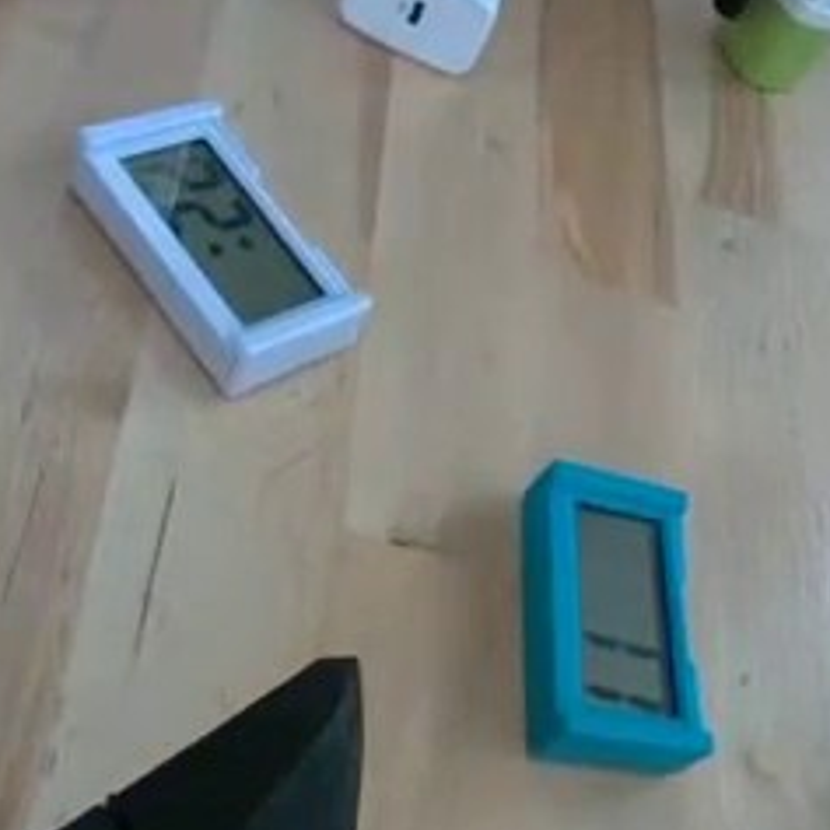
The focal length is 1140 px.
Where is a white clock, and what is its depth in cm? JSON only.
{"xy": [257, 299], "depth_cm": 23.7}
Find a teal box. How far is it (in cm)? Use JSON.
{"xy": [614, 709], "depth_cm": 23.0}
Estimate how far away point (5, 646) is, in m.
0.199
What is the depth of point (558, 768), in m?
0.235
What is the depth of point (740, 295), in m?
0.330
